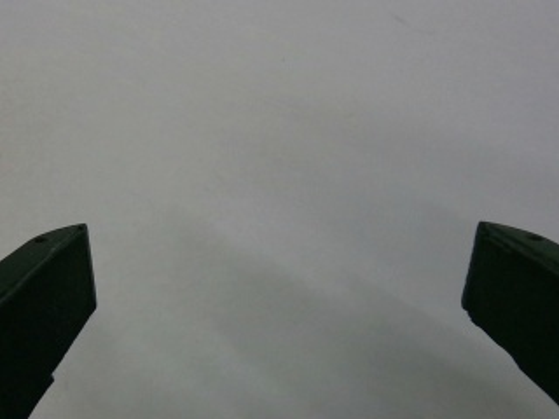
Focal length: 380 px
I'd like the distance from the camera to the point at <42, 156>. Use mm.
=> 158 mm
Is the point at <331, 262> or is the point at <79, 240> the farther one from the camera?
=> The point at <331, 262>
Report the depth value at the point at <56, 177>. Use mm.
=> 153 mm
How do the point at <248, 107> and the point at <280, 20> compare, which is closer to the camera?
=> The point at <248, 107>
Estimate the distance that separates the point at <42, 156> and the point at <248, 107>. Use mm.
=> 95 mm
